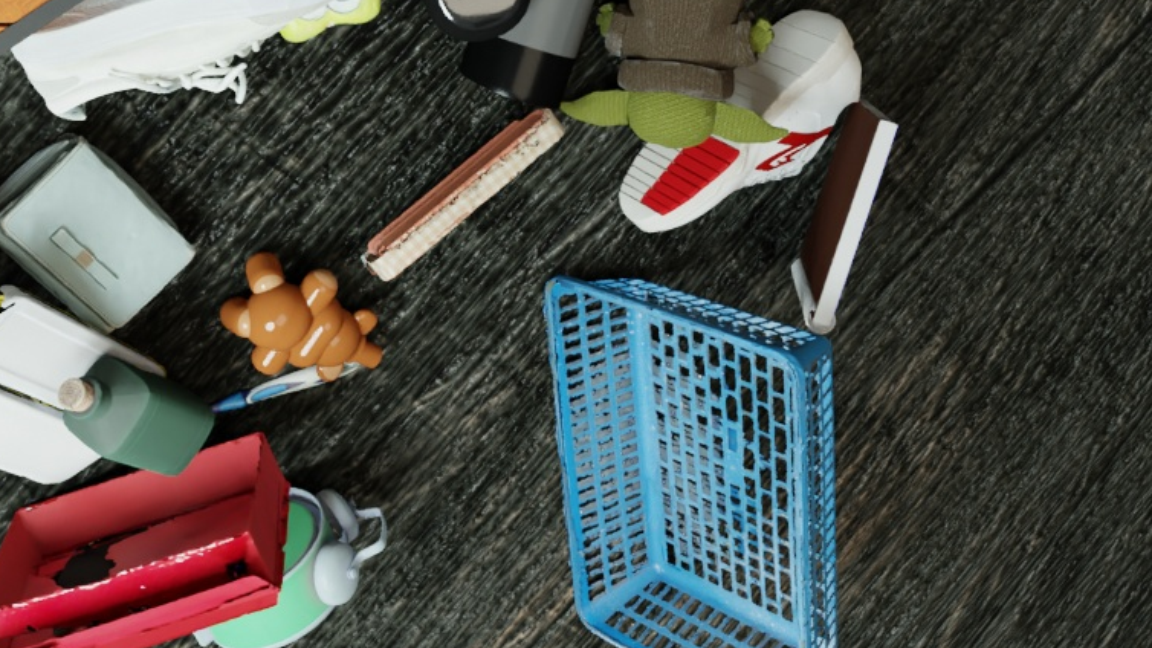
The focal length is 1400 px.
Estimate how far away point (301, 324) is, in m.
1.050
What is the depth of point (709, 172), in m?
1.130
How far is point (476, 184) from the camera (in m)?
1.066
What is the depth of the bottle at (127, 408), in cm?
98.3
